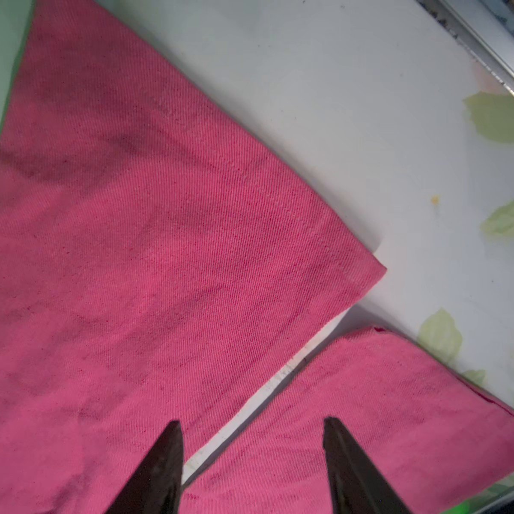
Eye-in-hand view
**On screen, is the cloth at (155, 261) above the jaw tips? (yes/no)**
Yes.

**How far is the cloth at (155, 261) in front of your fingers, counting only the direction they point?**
Approx. 98 mm.

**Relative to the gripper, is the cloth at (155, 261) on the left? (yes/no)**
Yes.

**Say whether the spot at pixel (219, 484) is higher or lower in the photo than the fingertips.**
Lower.

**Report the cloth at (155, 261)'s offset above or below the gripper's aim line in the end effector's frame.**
Up: 8 mm.

